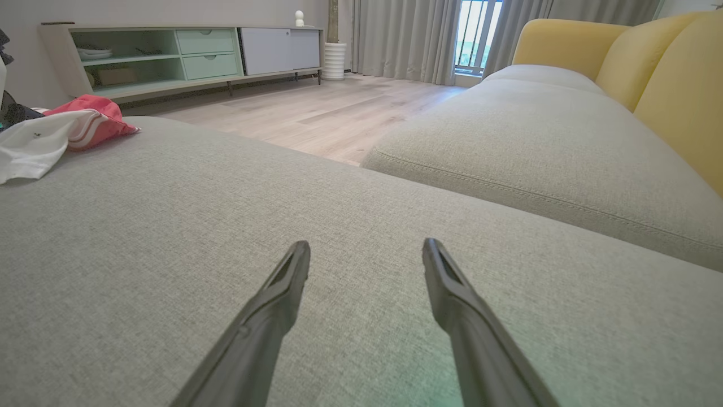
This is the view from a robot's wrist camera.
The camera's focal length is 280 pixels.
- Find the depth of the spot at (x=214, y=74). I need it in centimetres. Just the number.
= 193.3
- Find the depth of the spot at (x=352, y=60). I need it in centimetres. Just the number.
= 366.0
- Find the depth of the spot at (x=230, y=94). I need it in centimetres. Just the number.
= 226.5
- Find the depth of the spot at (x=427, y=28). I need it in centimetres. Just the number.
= 307.6
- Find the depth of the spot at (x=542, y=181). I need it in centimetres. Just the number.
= 37.7
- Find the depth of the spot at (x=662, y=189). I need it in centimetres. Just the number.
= 35.8
